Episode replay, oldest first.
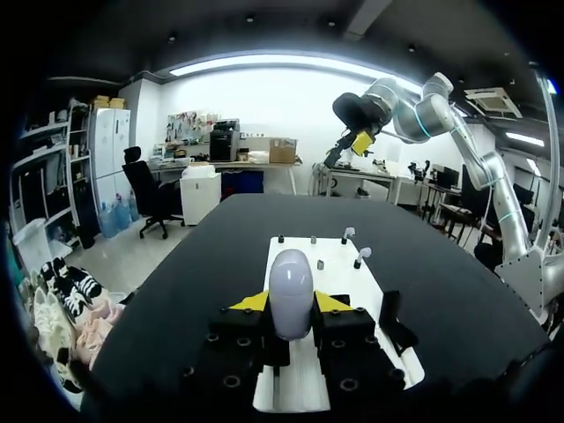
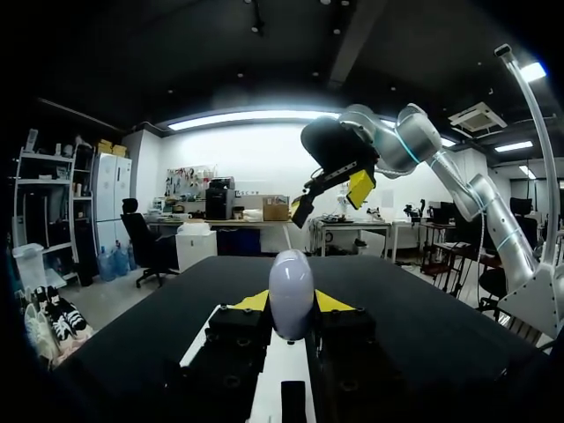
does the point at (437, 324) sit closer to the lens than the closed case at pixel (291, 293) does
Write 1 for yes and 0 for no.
0

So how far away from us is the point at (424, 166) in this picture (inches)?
Close to 122.4 in.

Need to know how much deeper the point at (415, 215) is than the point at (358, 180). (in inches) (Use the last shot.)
It's 94.9 in farther away.

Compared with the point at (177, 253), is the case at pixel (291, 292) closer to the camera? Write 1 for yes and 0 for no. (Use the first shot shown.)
1

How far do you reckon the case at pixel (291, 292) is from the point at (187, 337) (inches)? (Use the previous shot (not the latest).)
6.1 in

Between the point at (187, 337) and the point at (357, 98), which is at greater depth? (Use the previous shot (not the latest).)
Probably the point at (357, 98).

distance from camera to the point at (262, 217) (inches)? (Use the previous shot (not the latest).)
Around 19.0 in.

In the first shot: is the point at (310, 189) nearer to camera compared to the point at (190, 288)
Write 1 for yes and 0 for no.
0

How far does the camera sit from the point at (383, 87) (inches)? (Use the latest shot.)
Approximately 95.1 in.

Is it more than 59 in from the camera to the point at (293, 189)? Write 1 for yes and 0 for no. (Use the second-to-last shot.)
1

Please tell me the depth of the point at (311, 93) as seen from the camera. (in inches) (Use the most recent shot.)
That's 103.6 in.

